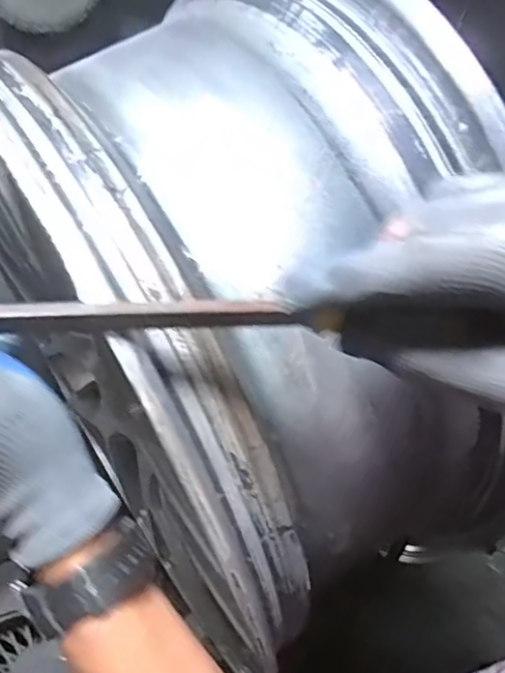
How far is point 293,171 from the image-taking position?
1.116 feet

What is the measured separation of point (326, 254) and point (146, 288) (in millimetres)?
105

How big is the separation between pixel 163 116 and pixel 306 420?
0.189 metres

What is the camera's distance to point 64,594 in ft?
0.771

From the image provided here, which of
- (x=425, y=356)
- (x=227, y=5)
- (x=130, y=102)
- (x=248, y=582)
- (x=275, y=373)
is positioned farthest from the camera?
(x=227, y=5)

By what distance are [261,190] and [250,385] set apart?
0.353ft

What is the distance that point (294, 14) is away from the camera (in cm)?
37.9

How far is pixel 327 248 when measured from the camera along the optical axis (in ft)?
1.082

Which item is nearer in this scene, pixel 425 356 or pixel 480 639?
pixel 425 356

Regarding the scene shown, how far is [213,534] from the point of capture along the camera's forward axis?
0.851ft

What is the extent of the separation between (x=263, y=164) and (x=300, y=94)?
0.050m

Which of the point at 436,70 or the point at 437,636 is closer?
the point at 436,70

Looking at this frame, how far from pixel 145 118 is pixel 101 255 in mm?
112

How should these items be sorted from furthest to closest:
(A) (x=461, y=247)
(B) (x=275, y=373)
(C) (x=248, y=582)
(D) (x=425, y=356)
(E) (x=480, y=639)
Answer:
(E) (x=480, y=639) → (B) (x=275, y=373) → (C) (x=248, y=582) → (D) (x=425, y=356) → (A) (x=461, y=247)

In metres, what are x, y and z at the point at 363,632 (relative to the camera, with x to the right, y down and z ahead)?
(0.234, 0.629, 1.177)

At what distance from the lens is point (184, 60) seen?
0.371 metres

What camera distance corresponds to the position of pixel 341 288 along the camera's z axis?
0.758ft

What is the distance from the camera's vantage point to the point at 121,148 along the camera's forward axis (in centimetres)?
33.4

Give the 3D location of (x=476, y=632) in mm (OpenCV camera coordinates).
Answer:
(463, 617, 1166)

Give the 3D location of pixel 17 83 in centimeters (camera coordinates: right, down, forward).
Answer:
(-12.4, -13.0, 32.4)

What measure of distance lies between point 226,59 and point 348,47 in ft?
0.231

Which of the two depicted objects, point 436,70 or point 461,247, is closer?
point 461,247

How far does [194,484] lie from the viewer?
0.834ft
